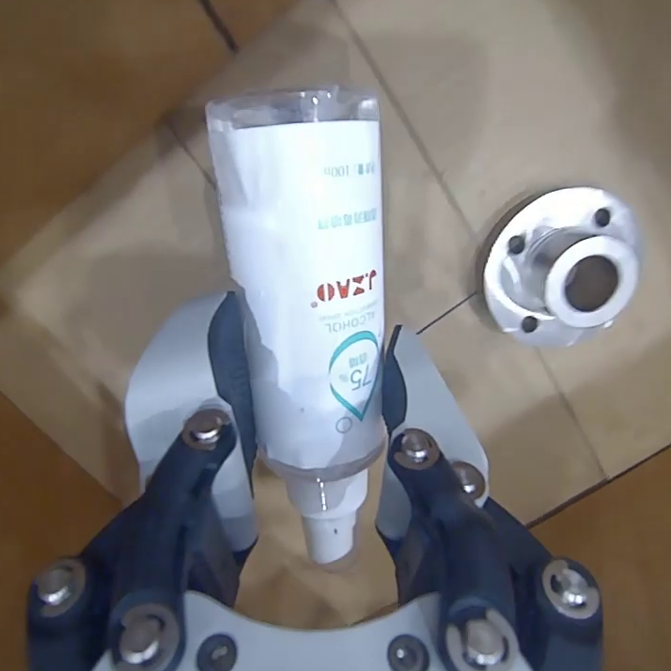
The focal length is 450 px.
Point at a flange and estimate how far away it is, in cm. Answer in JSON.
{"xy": [559, 266], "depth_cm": 14.0}
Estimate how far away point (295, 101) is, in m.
0.09
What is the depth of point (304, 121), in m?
0.09
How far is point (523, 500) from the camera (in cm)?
19.5
